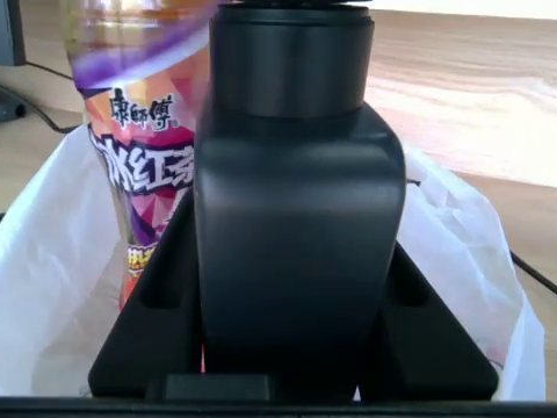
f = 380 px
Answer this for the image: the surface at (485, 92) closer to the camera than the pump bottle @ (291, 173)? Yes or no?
No.
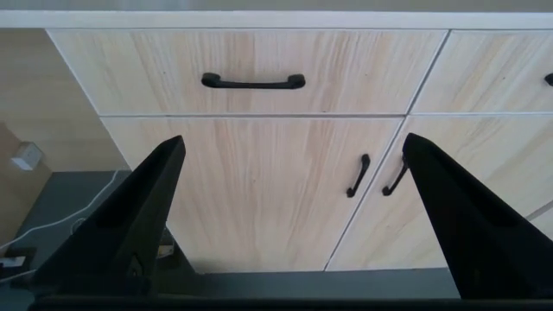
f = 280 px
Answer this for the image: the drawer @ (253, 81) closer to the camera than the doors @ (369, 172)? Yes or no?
Yes.
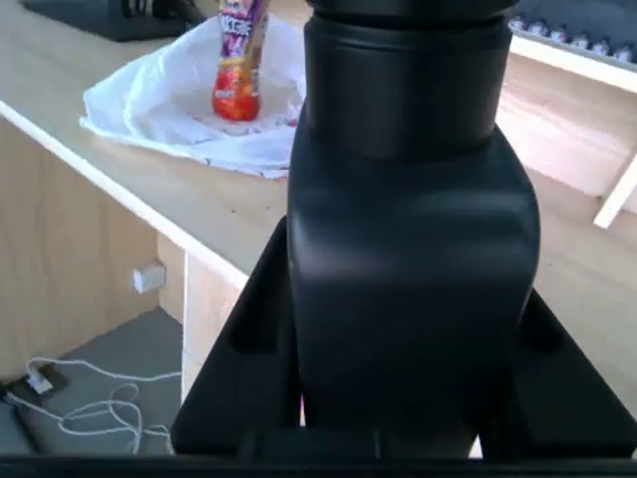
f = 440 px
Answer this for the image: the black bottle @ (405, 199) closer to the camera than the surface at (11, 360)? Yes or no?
Yes.
